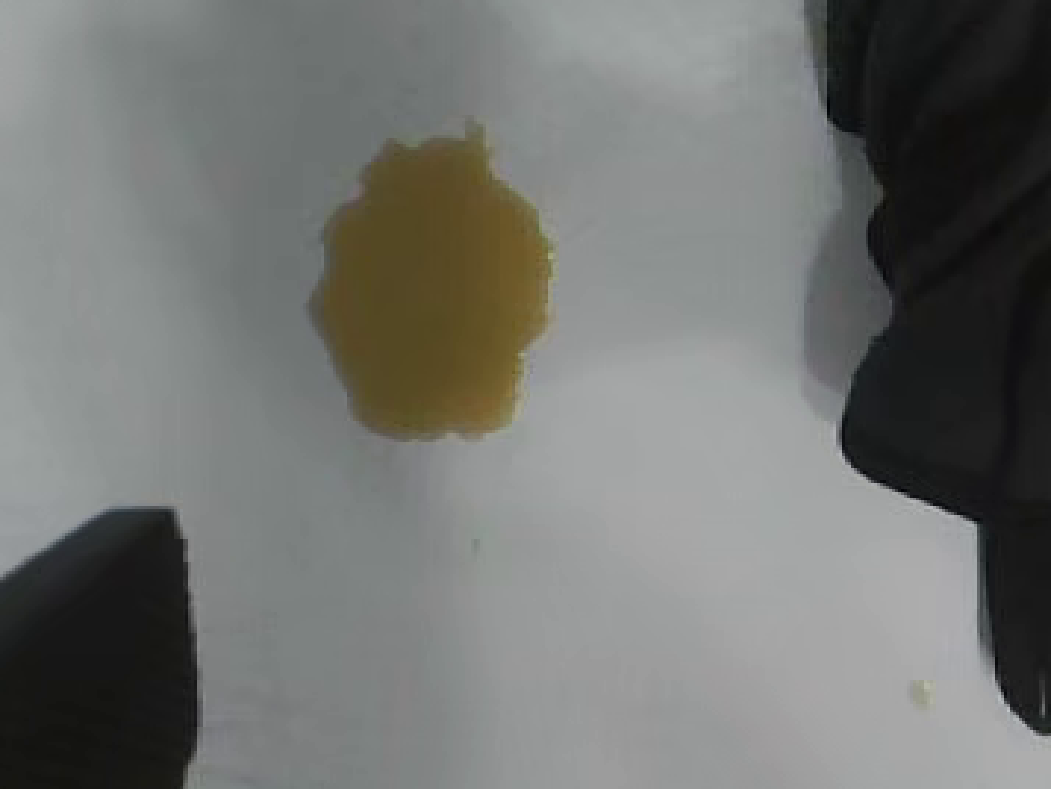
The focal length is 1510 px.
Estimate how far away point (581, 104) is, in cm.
28.2
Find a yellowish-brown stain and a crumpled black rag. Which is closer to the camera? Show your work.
Yellowish-brown stain: pixel (434, 287), depth: about 29.2 cm
Crumpled black rag: pixel (1008, 257), depth: about 23.5 cm
Depths: 23.5 < 29.2
Closer to the camera: crumpled black rag
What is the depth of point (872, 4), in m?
0.25
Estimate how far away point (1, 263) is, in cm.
31.2
